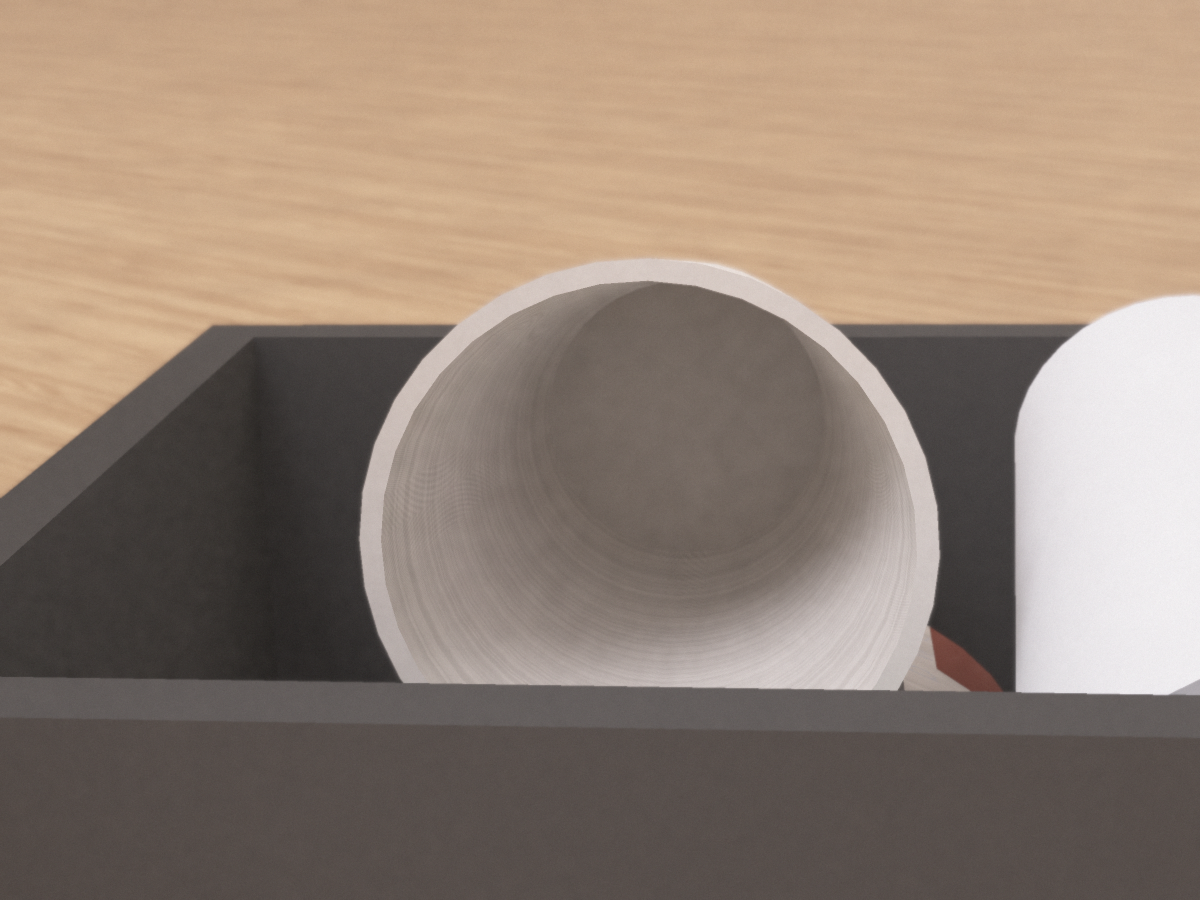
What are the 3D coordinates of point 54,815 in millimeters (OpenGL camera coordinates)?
(-62, -42, -234)

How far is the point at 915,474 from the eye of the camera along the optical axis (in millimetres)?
274

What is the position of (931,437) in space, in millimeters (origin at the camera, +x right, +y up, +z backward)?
(65, 2, -406)

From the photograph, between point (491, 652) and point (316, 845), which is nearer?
point (316, 845)

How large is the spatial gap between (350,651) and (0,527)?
0.461 ft

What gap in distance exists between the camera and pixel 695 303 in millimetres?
364

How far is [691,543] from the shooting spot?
373 millimetres

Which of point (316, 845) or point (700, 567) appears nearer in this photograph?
point (316, 845)

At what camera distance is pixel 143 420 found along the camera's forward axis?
353 millimetres

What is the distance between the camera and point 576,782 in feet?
0.744

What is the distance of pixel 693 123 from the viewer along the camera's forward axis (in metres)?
1.666

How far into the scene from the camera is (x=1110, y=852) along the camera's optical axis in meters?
0.223

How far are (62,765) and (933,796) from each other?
3.83 inches

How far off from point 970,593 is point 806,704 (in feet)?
0.629

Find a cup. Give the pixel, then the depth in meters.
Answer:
(649,494), 0.372 meters

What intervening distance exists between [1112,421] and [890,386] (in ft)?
0.328

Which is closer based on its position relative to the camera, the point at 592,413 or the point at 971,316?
the point at 592,413

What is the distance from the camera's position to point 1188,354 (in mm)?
315
